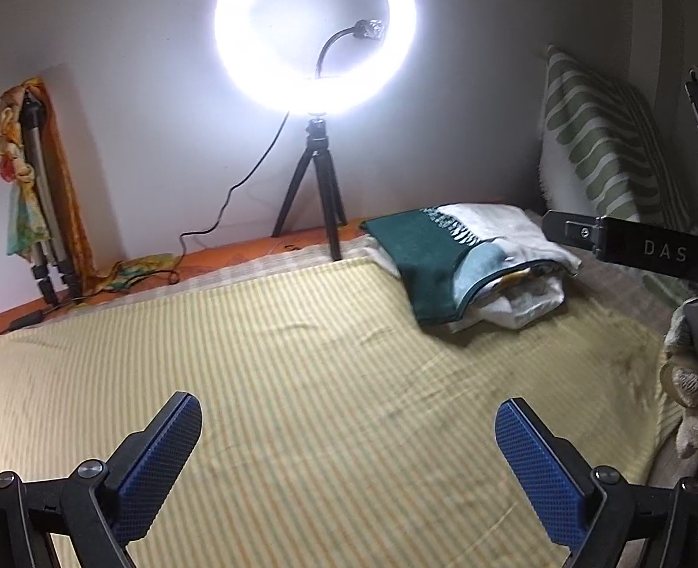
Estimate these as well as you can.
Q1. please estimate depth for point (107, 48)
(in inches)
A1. 11.9

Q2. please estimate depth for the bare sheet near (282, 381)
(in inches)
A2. 12.7

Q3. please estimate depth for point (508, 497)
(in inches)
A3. 9.2

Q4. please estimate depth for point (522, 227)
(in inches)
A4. 20.2

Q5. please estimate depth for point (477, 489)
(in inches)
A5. 9.6

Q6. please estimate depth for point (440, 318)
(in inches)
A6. 14.6

